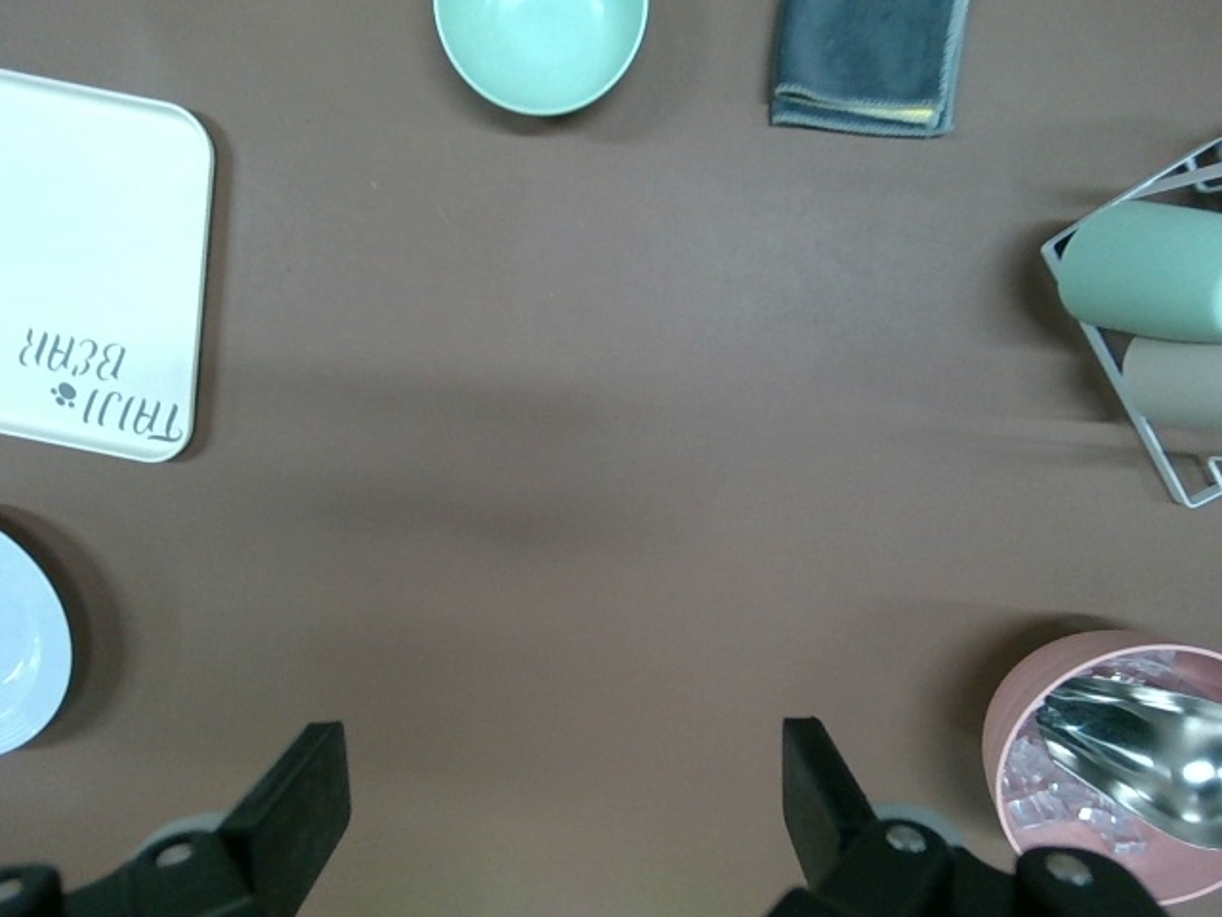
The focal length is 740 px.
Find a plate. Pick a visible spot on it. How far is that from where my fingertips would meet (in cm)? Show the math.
Where the fingertips would meet: pixel (567, 730), depth: about 16.4 cm
Plate: pixel (104, 170), depth: about 54.0 cm
Ahead = object depth - fingertip depth = 54.0 - 16.4 = 37.6 cm
Right of the fingertips: about -36.7 cm
Down from the fingertips: about -27.4 cm
Distance = sqrt(ahead^2 + right^2 + down^2) = sqrt(37.6^2 + (-36.7)^2 + (-27.4)^2) = 59.3 cm
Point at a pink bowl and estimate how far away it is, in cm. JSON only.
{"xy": [1177, 870], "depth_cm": 53.2}
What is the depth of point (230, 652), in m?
0.613
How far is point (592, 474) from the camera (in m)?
0.568
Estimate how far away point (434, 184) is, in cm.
53.4
